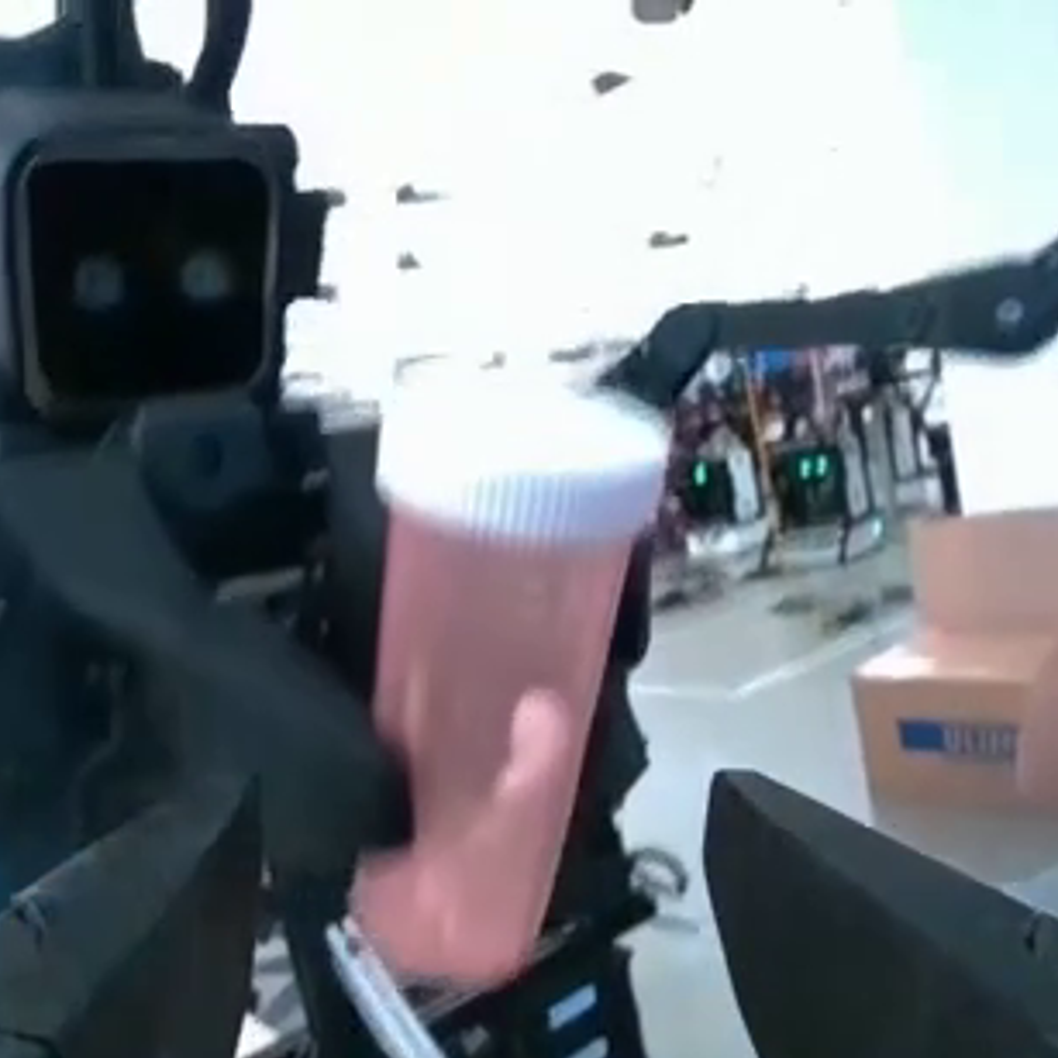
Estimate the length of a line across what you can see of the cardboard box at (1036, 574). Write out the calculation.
Physical size: about 36.2 cm
Edges: (1031, 512), (1042, 632)
Size in pixels = sqrt((1042 - 1031)^2 + (632 - 512)^2) = 121 px
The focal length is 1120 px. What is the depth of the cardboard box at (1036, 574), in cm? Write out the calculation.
Depth = focal length * physical size / size in pixels = 1120 * 36.2 / 121 = 335.1 cm
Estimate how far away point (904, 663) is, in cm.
337.1
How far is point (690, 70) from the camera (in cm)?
442.0
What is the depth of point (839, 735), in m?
3.85
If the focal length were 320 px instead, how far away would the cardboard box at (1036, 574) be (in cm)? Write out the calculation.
Depth = focal length * physical size / size in pixels = 320 * 36.2 / 121 = 95.7 cm
